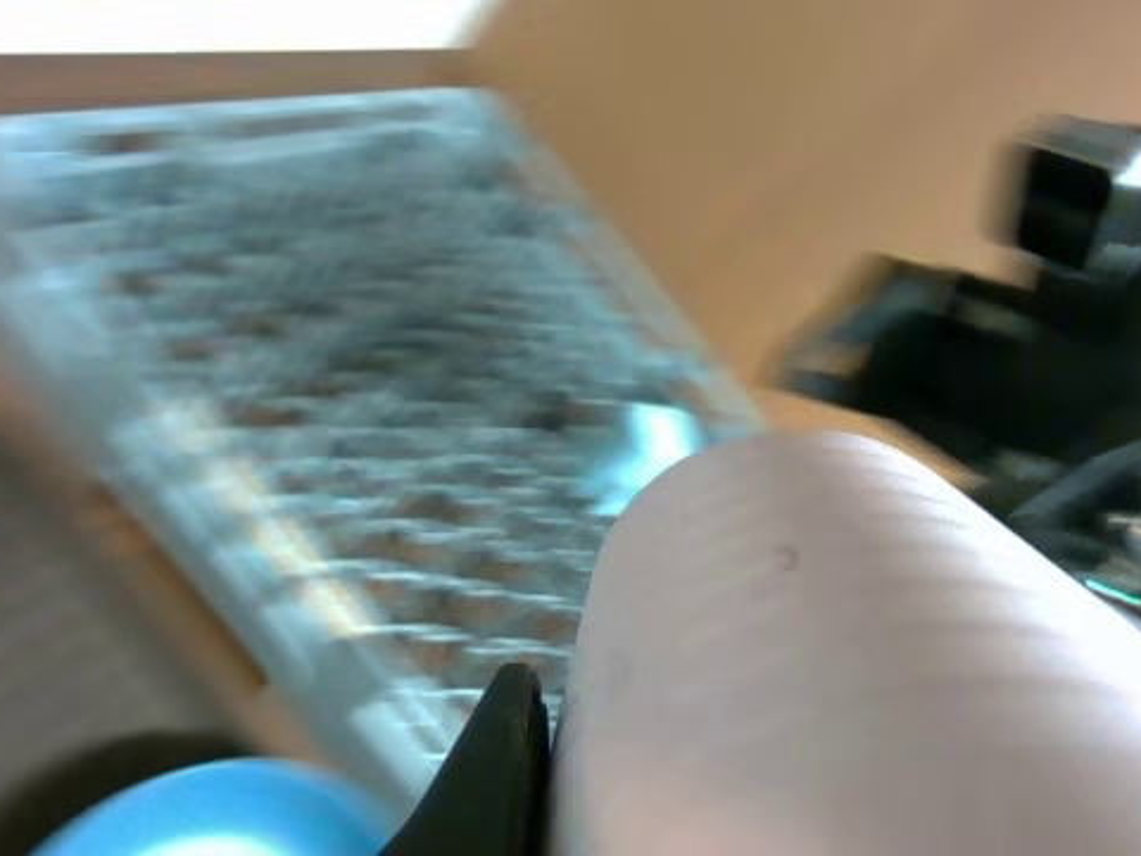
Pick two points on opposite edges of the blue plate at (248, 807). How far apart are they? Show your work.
Real size ≈ 12.5 cm
Edges: (96, 807), (376, 807)
Size in the image = 376 − 96 = 280 px
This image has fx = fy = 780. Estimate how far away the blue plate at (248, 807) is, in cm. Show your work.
Distance from the camera = focal length × real size ÷ size in the image = 780 × 12.5 ÷ 280 = 34.8 cm
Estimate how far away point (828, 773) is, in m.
0.048
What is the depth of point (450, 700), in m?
0.484
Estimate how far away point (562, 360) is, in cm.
75.2
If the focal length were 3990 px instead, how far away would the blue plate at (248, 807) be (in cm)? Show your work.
Distance from the camera = focal length × real size ÷ size in the image = 3990 × 12.5 ÷ 280 = 178.1 cm
